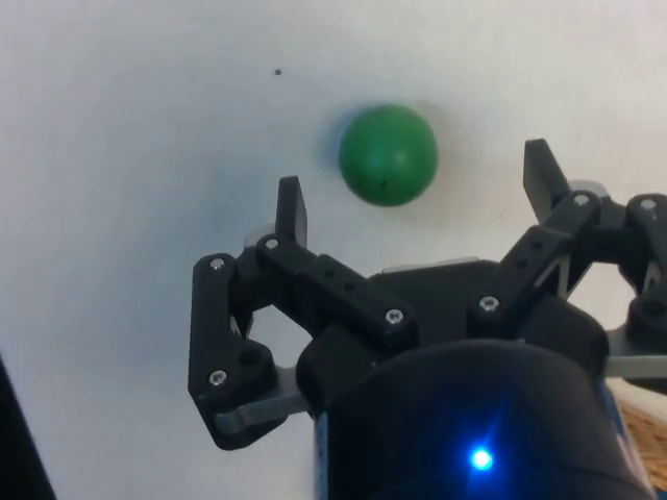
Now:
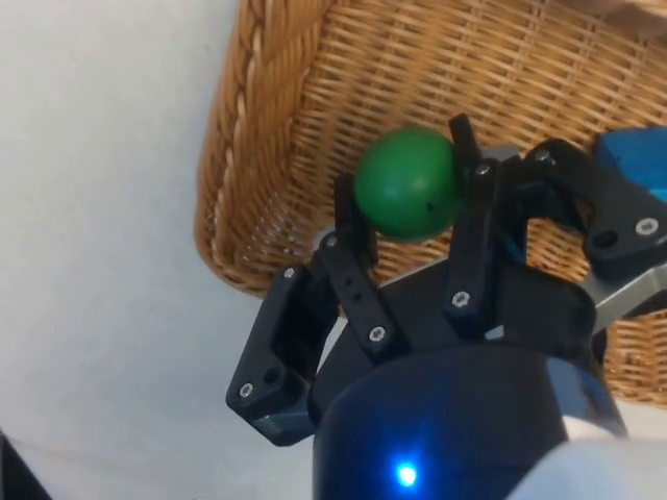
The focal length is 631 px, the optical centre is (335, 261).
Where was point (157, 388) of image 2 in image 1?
out of view
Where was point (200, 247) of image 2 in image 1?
out of view
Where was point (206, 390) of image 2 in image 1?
out of view
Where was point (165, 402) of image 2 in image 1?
out of view
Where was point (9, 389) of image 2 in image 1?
out of view
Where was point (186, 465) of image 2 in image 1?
out of view
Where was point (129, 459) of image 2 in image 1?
out of view
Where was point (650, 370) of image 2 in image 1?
out of view
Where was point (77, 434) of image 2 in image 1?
out of view
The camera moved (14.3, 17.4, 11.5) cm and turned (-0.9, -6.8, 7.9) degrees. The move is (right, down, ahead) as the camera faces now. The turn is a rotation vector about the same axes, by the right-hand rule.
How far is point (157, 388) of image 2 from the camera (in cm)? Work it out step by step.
Same point in image 1: out of view, so can't triangulate
Depth ≈ 44.4 cm
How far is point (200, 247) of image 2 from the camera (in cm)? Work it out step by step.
Same point in image 1: out of view, so can't triangulate
Depth ≈ 28.9 cm
